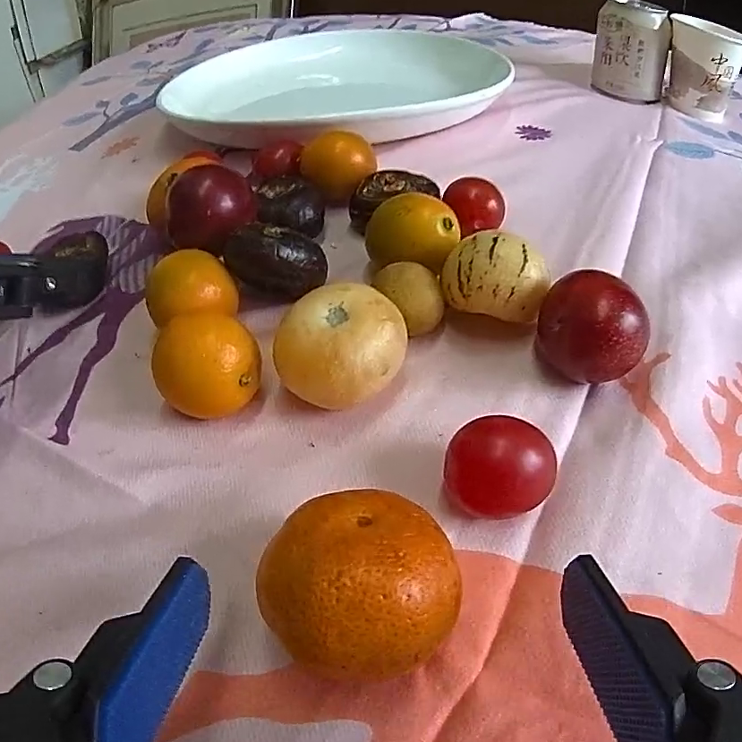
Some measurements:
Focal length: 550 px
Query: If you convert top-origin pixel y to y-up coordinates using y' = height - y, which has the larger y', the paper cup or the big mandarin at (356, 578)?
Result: the paper cup
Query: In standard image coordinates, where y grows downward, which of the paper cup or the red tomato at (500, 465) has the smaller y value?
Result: the paper cup
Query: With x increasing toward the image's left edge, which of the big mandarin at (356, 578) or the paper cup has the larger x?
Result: the big mandarin
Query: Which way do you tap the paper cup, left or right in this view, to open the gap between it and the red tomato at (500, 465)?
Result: right
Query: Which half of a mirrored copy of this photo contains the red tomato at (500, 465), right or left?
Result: left
